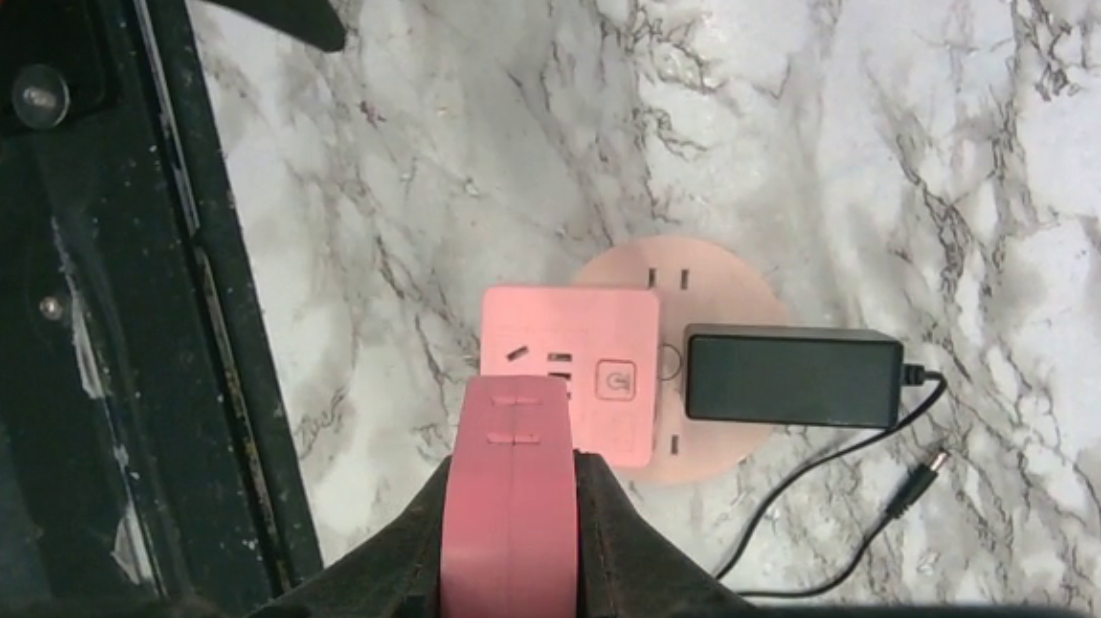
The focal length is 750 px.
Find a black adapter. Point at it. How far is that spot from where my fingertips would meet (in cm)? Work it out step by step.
Where the fingertips would meet: at (533, 469), depth: about 14.9 cm
Black adapter: at (807, 375), depth: about 24.9 cm
Forward = object depth - fingertip depth = 24.9 - 14.9 = 10.0 cm
Right of the fingertips: about 8.7 cm
Down from the fingertips: about -1.8 cm
Distance = sqrt(forward^2 + right^2 + down^2) = sqrt(10.0^2 + 8.7^2 + (-1.8)^2) = 13.4 cm
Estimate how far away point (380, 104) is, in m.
0.337
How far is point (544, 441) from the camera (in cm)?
10.7
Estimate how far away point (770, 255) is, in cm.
31.7
